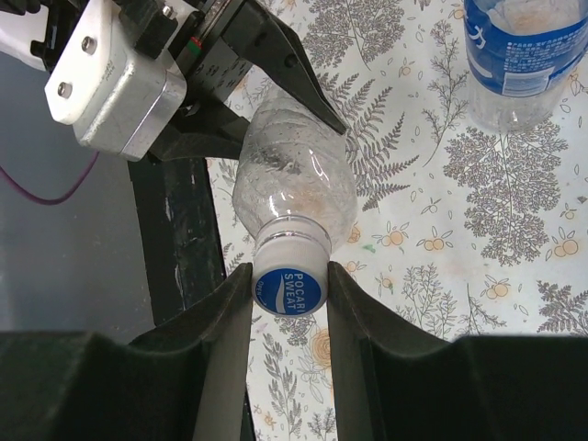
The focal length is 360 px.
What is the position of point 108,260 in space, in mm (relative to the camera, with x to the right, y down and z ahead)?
(-262, 51, 506)

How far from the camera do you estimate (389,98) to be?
0.341 meters

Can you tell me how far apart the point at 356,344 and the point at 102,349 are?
0.052 m

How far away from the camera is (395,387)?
52 millimetres

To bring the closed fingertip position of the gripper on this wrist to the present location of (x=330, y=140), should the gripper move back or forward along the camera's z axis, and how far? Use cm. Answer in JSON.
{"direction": "forward", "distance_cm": 5.8}

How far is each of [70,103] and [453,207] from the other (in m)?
0.288

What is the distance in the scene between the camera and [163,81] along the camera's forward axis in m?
0.126

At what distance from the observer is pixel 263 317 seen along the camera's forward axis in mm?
393

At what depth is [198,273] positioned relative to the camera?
437mm

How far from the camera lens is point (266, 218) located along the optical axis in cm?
16.1

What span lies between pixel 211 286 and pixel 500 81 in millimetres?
349

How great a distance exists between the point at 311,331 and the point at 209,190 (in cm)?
20.3

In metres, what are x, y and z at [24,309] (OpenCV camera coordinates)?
(-0.453, 0.142, 0.598)

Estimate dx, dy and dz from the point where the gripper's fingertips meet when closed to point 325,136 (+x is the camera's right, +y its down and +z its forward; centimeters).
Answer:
(1.9, -6.9, 5.7)

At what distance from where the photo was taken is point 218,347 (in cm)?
8.0

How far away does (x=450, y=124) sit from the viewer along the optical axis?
1.038 ft

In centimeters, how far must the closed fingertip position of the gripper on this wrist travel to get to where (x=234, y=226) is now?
27.1

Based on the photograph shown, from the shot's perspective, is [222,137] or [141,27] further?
[222,137]

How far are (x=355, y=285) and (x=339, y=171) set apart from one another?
80 millimetres

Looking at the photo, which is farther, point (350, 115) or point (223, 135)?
point (350, 115)

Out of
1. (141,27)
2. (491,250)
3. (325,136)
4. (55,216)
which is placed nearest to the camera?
(141,27)

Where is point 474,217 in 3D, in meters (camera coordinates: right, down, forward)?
(0.153, -0.006, 0.306)

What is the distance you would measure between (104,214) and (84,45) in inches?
17.29

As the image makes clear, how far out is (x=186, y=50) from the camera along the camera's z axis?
177 millimetres

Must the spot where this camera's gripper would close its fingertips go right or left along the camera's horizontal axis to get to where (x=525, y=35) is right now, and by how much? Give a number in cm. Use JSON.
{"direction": "right", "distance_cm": 10.2}

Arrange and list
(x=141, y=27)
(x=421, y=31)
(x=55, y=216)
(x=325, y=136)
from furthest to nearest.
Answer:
(x=55, y=216) > (x=421, y=31) > (x=325, y=136) > (x=141, y=27)

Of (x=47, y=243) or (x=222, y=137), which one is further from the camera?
(x=47, y=243)
